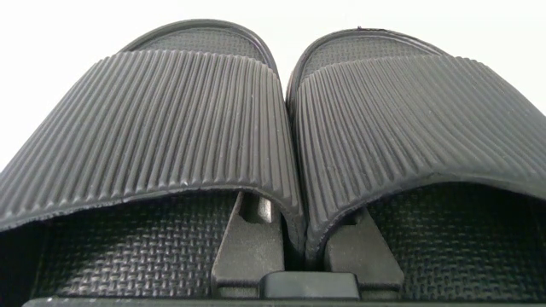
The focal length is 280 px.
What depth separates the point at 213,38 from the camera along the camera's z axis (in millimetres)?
131

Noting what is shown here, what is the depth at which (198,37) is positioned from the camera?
130 mm

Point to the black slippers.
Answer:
(281, 128)
